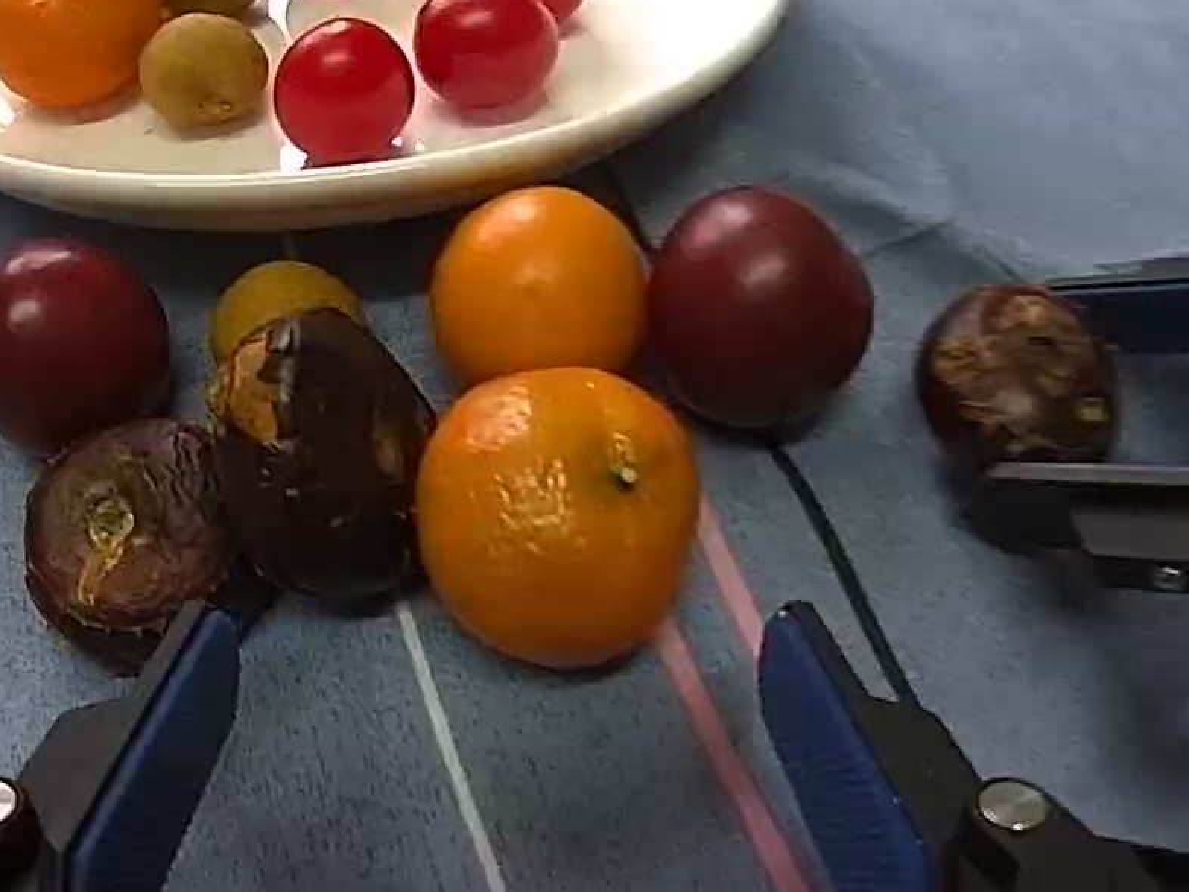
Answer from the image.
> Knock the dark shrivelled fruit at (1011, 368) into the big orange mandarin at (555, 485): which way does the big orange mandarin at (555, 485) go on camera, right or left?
left
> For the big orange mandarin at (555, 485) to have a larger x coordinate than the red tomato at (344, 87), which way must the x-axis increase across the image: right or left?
right
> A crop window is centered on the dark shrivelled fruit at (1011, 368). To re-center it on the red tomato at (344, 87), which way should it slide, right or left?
left
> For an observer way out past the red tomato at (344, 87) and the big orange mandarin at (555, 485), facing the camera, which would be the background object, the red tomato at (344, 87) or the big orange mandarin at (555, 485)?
the big orange mandarin
